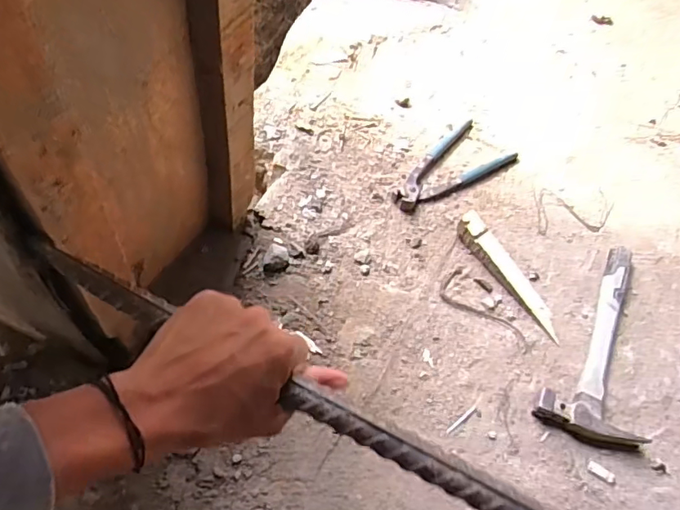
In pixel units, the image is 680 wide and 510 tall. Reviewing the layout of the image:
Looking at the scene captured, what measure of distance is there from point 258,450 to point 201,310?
0.948 feet

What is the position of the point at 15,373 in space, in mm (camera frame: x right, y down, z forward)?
(-345, 126, 571)

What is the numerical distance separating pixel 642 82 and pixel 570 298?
1.800 ft

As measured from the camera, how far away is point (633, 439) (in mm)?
619

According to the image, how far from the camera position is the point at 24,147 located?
349mm

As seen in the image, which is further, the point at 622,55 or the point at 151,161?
the point at 622,55

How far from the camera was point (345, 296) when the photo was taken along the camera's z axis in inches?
27.60

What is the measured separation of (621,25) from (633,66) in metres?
0.134

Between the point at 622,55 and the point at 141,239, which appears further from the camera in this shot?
the point at 622,55

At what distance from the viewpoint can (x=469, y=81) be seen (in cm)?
97.3

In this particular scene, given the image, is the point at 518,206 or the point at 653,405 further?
the point at 518,206

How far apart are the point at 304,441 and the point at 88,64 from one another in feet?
1.383

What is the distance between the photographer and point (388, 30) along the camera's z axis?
39.73 inches

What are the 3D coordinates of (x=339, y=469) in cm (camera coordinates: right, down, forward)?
(0.0, 23.2, 58.1)

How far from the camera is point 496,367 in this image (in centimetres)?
67.4

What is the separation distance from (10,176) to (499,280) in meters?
0.585

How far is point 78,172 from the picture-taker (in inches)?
15.73

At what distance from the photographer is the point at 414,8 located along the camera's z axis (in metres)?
1.059

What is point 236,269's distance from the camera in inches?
27.80

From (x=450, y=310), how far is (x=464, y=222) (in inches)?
5.06

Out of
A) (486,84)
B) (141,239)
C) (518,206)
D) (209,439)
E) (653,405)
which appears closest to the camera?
(209,439)

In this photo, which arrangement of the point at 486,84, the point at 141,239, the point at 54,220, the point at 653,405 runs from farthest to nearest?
1. the point at 486,84
2. the point at 653,405
3. the point at 141,239
4. the point at 54,220

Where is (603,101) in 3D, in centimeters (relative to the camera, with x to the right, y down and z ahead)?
(47.8, -27.8, 97.6)
